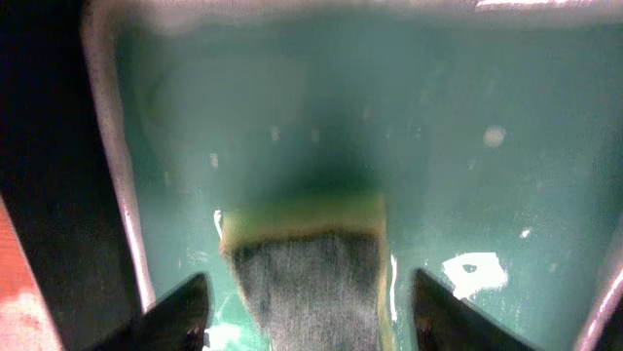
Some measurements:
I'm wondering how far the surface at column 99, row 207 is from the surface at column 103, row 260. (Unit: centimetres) around 2 centimetres
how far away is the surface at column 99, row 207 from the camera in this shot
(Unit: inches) around 4 inches
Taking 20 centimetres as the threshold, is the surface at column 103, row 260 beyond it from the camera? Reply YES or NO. NO
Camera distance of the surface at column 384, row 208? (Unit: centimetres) around 10 centimetres
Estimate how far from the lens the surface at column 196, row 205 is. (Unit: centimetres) around 11 centimetres
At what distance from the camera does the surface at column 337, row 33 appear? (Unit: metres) around 0.09 metres
